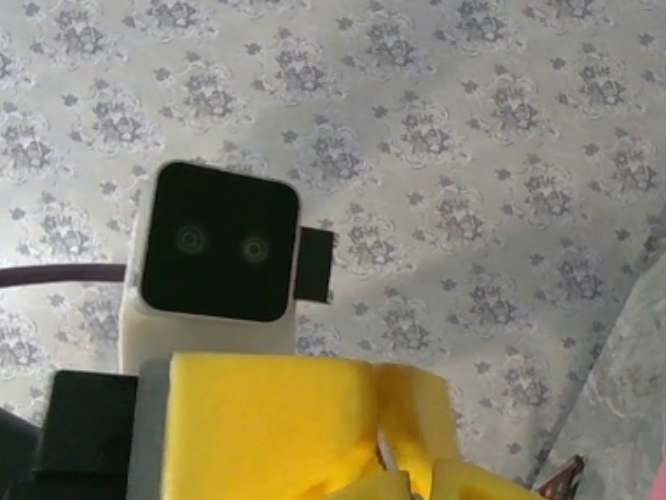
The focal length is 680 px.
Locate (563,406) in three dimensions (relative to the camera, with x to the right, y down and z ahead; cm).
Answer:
(22.4, 15.2, 64.2)

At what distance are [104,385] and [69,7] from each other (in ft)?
1.87

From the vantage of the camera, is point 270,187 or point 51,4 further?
point 51,4

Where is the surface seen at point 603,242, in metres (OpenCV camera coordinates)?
(0.259, -0.008, 0.630)

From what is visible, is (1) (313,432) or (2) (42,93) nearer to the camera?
(1) (313,432)

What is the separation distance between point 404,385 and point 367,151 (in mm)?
540

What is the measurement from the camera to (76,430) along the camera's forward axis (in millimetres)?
162

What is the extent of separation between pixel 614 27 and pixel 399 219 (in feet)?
0.89

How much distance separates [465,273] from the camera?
0.64m

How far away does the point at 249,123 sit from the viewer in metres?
0.64

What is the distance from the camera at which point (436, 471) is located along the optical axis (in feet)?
0.29

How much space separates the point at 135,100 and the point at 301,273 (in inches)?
19.53

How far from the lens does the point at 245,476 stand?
0.345 ft

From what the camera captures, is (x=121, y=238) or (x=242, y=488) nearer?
(x=242, y=488)

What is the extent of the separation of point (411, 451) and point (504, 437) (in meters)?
0.58

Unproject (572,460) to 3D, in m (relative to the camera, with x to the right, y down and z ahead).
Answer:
(0.190, 0.167, 0.524)

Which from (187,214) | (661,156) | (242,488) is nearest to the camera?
(242,488)

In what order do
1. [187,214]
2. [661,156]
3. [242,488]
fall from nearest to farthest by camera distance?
[242,488], [187,214], [661,156]

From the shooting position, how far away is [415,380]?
11.2 centimetres

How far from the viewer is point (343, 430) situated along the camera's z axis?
104mm

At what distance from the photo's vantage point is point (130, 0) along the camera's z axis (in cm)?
64.3

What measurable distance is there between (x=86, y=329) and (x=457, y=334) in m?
0.35

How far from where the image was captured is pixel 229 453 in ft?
0.35
